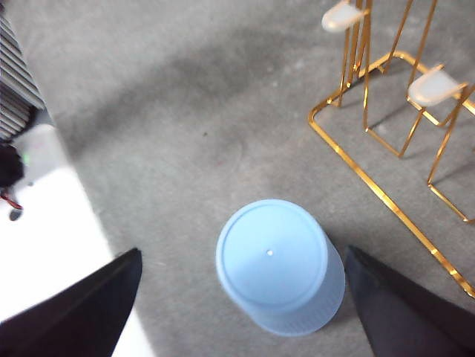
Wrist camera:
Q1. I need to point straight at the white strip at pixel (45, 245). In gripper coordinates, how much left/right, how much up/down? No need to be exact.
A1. Left 0.22 m, then down 0.13 m.

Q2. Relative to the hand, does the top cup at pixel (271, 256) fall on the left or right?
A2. Right.

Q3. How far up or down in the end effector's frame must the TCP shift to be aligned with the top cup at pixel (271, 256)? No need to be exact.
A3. Down 0.05 m.

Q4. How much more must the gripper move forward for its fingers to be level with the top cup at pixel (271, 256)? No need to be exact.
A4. ~0.07 m.

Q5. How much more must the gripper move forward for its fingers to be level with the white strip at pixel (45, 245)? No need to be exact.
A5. ~0.22 m.

